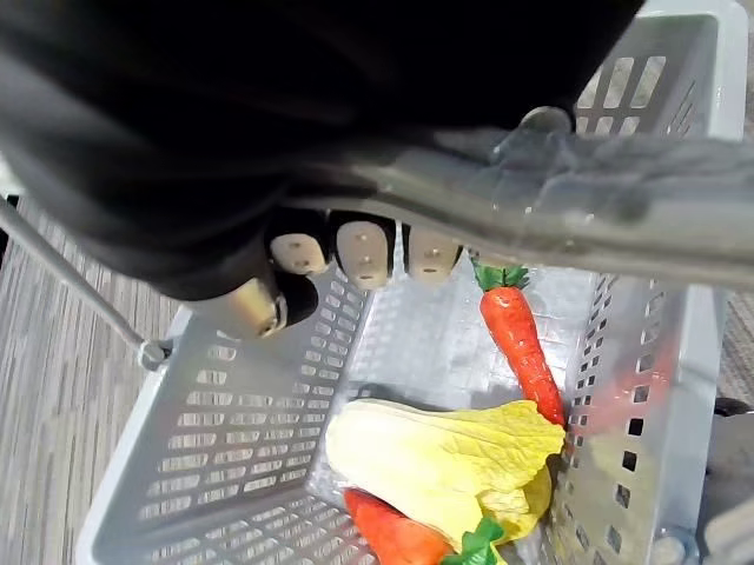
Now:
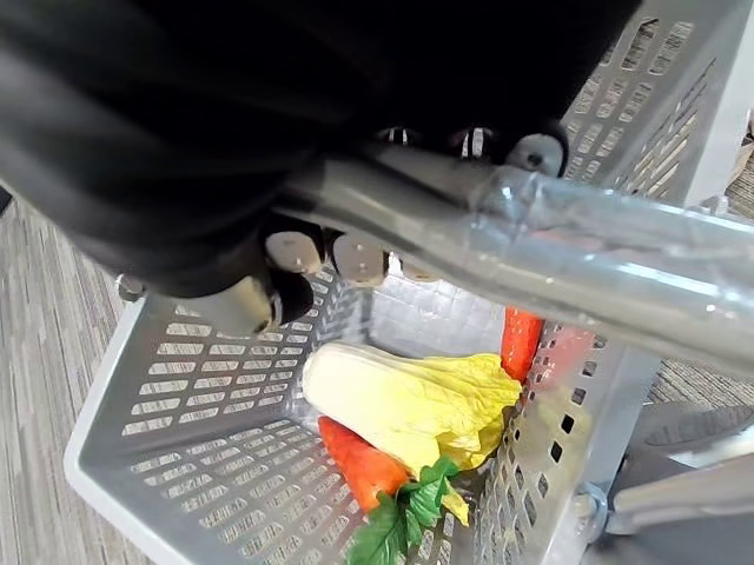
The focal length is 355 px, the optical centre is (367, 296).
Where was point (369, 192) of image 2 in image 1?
moved
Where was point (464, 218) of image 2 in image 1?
moved
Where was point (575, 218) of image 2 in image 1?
moved
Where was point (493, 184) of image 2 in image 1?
moved
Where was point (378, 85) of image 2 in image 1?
on the gripper
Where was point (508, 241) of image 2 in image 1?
moved
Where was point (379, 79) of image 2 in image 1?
on the gripper
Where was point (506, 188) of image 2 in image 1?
moved
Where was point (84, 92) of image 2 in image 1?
on the gripper
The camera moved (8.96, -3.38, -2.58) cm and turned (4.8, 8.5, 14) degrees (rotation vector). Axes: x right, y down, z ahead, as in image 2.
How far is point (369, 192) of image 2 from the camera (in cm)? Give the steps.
In image 1: it moved, so can't triangulate
Depth: about 7.0 cm
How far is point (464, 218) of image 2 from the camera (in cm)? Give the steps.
In image 1: it moved, so can't triangulate
Depth: about 6.5 cm
